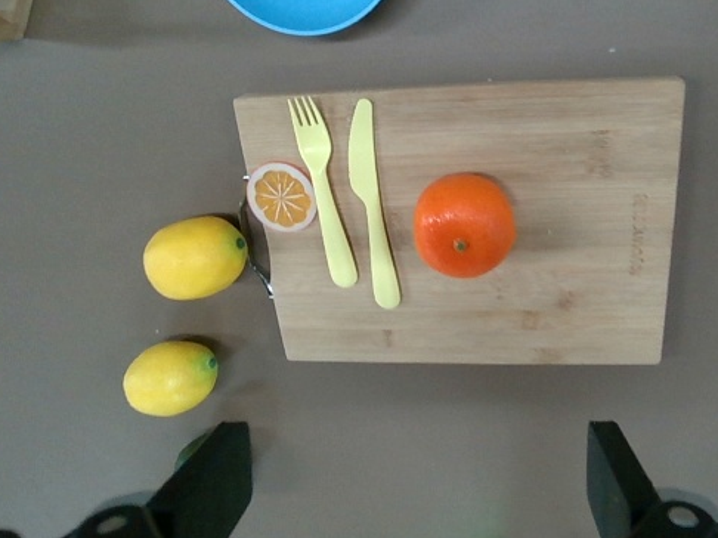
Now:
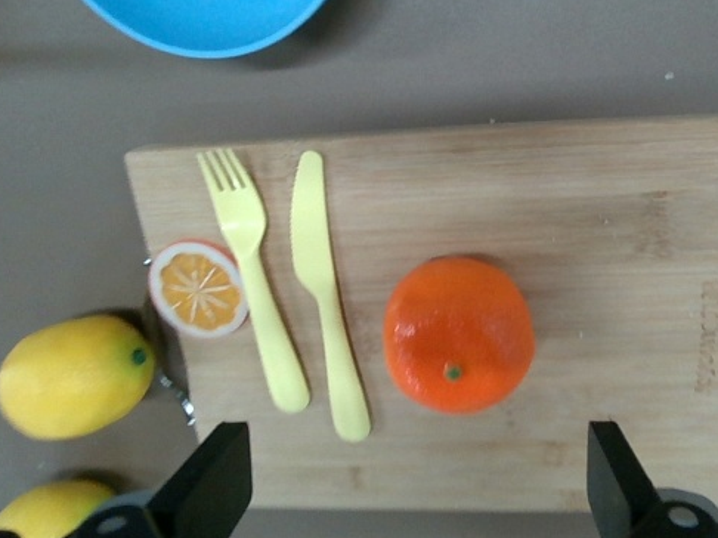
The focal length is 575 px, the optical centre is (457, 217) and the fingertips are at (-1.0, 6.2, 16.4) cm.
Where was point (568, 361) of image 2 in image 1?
[540, 251]
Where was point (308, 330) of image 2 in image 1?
[358, 227]
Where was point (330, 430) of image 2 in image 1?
[371, 302]
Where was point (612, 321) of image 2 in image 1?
[571, 222]
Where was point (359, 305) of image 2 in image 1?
[395, 209]
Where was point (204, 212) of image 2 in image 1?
[288, 141]
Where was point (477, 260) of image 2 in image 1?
[478, 176]
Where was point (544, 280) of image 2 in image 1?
[524, 192]
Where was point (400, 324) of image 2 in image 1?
[425, 214]
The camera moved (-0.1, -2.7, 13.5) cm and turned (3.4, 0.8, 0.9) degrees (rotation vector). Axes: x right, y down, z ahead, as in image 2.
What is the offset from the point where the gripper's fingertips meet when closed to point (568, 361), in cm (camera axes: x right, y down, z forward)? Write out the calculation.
Match in image 1: (540, 251)
Lens distortion: small
With the camera's turn undone = (540, 251) rotated by (-3.4, -0.8, -0.9) degrees = (533, 284)
Parallax in y = 284 - 361 = -77 px
Pixels from centre = 284 - 217 = 67 px
Depth = (focal length × move down - pixels from centre × move ahead) / parallax = (575 × (-2.7) - 67 × 13.5) / (-77) = (-1552.5 - 904.5) / (-77) = -2457 / (-77) = 31.9 cm
Right of the camera = (x - centre x) × depth / focal length = (568 - 457) × 31.9 / 575 = 6.2 cm
Down from the camera = (y - centre y) × depth / focal length = (361 - 217) × 31.9 / 575 = 8.0 cm
Offset = (right, down, depth) - fingertips = (6.2, 8.0, 31.9) - (-1.0, 6.2, 16.4) = (7.2, 1.8, 15.5) cm
Between the fingers? no
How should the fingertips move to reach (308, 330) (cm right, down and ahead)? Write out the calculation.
Match in image 1: (358, 227)
Lens distortion: small
With the camera's turn undone = (358, 227) rotated by (-3.4, -0.8, -0.9) degrees = (350, 263)
Parallax in y = 263 - 330 = -67 px
Pixels from centre = 263 - 217 = 46 px
Depth = (focal length × move down - pixels from centre × move ahead) / parallax = (575 × (-2.7) - 46 × 13.5) / (-67) = (-1552.5 - 621) / (-67) = -2173.5 / (-67) = 32.4 cm
Right of the camera = (x - centre x) × depth / focal length = (308 - 457) × 32.4 / 575 = -8.4 cm
Down from the camera = (y - centre y) × depth / focal length = (330 - 217) × 32.4 / 575 = 6.4 cm
Offset = (right, down, depth) - fingertips = (-8.4, 6.4, 32.4) - (-1.0, 6.2, 16.4) = (-7.4, 0.2, 16.0) cm
Between the fingers? no
